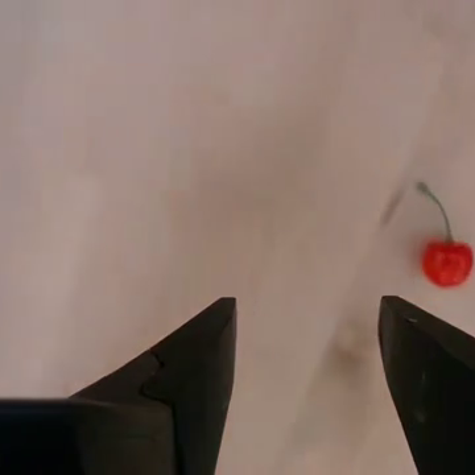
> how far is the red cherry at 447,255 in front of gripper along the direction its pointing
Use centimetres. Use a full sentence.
Only counting the approach direction, the red cherry at 447,255 is forward of the fingertip plane by 10.7 centimetres.
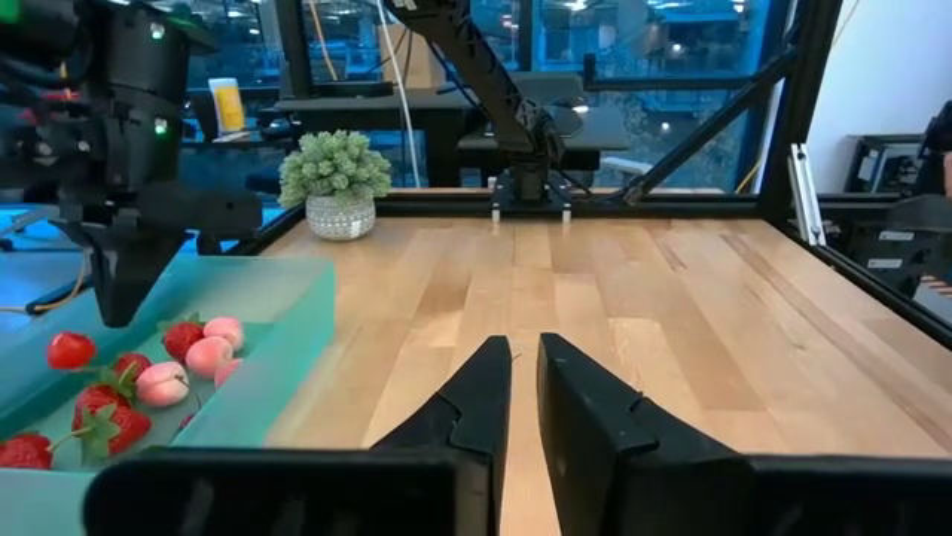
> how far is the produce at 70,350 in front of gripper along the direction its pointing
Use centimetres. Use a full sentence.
Only counting the approach direction, the produce at 70,350 is forward of the fingertip plane by 20.1 centimetres.
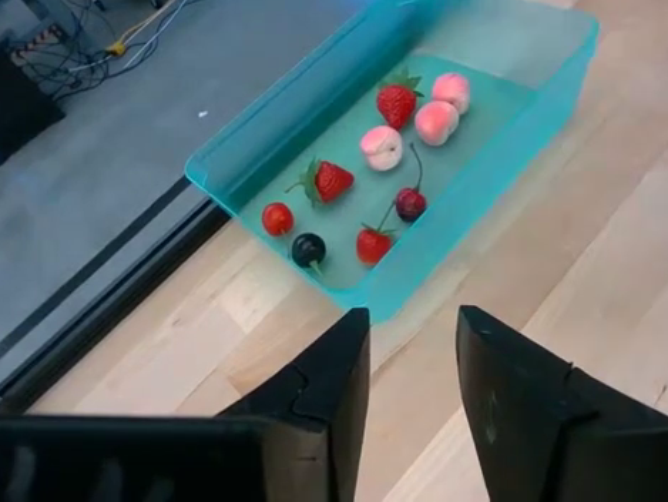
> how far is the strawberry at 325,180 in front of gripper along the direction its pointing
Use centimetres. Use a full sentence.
Only counting the approach direction, the strawberry at 325,180 is forward of the fingertip plane by 25.0 centimetres.
